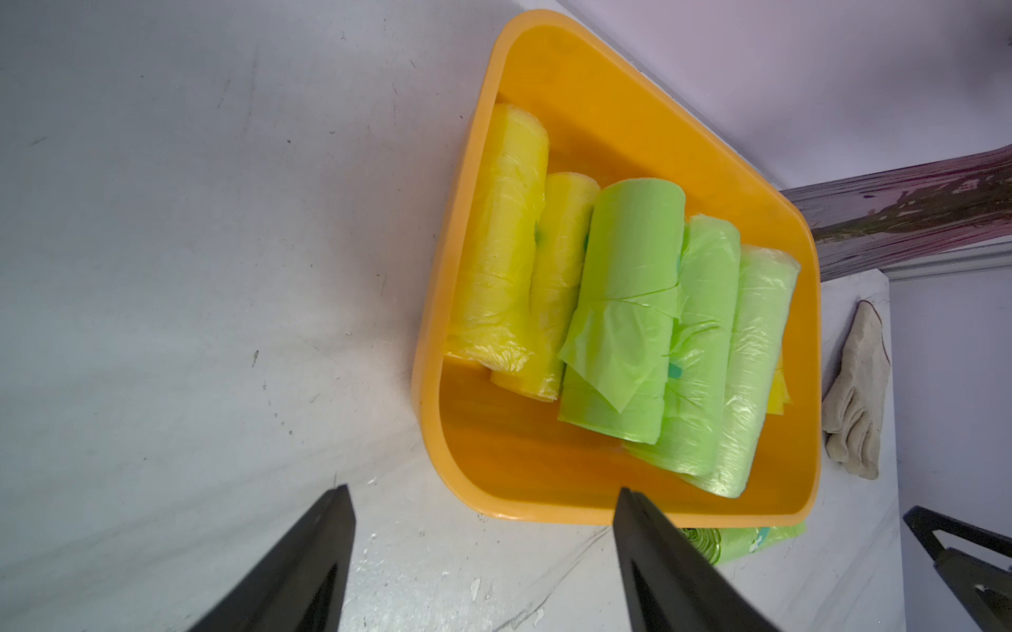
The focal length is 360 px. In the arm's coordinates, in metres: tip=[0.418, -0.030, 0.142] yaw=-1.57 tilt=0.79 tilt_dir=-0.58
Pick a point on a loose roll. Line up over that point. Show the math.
Loose roll: at (733, 538)
Spot straight below the gripper: (436, 469)
Gap right in the image ≈ 0.238 m
Gap up in the image ≈ -0.077 m
Image right, in the arm's axes = (cos(yaw), sin(yaw)) = (cos(-1.57), sin(-1.57)) = (0.001, -1.000)
Image up, in the arm's axes = (-sin(yaw), cos(yaw)) = (1.000, 0.001)
Move = gap right × image right + gap up × image up = 0.238 × (0.001, -1.000) + (-0.077) × (1.000, 0.001) = (-0.077, -0.238) m
New position = tip + move = (0.418, -0.030) + (-0.077, -0.238) = (0.341, -0.268) m
Distance to move = √((-0.077)² + (-0.238)²) = 0.250 m
Lined up before moving (within 0.02 m)? 0.250 ≥ 0.02, so no
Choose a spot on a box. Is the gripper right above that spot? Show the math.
Box: at (433, 327)
Spot straight below the gripper: (436, 469)
Gap right in the image ≈ -0.004 m
Gap up in the image ≈ 0.053 m
Image right, in the arm's axes = (cos(yaw), sin(yaw)) = (cos(-1.57), sin(-1.57)) = (0.001, -1.000)
Image up, in the arm's axes = (-sin(yaw), cos(yaw)) = (1.000, 0.001)
Move = gap right × image right + gap up × image up = -0.004 × (0.001, -1.000) + 0.053 × (1.000, 0.001) = (0.053, 0.004) m
New position = tip + move = (0.418, -0.030) + (0.053, 0.004) = (0.471, -0.026) m
Distance to move = √(0.053² + 0.004²) = 0.053 m
Lined up (within 0.02 m)? 0.053 ≥ 0.02, so no
